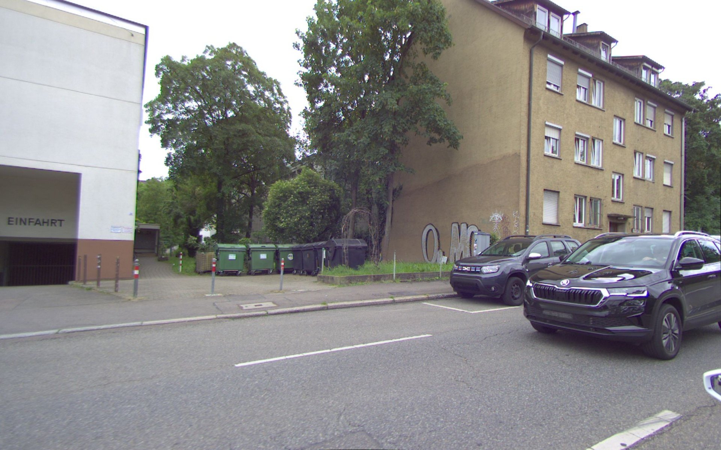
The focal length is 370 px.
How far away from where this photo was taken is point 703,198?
27.8m

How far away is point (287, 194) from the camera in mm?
23108

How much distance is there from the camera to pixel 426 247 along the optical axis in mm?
19958

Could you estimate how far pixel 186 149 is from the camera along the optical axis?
89.9ft

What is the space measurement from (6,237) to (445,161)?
20488 millimetres

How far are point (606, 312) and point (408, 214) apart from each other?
16386 millimetres

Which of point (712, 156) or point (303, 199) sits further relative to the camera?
point (712, 156)

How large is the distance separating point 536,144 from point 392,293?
10.5 meters

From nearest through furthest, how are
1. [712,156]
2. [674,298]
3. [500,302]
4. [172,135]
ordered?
[674,298] → [500,302] → [172,135] → [712,156]

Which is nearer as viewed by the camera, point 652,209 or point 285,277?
point 285,277

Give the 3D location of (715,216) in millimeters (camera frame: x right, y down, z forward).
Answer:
(27447, -819, 28761)

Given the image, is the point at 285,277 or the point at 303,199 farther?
the point at 303,199

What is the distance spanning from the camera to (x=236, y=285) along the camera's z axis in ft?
36.3

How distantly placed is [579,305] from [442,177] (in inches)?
563

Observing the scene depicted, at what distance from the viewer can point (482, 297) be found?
32.0 feet

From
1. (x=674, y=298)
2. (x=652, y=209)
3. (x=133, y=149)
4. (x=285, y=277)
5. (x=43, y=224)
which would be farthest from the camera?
(x=652, y=209)

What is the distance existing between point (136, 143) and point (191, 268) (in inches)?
248

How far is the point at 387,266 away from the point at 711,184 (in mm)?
32761

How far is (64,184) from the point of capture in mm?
16894

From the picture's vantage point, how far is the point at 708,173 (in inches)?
1160

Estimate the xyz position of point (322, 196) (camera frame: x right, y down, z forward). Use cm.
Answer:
(-248, -185, 2264)

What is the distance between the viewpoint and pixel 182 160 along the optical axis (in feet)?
87.5

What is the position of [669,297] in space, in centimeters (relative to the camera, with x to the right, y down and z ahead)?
(406, 90, 490)
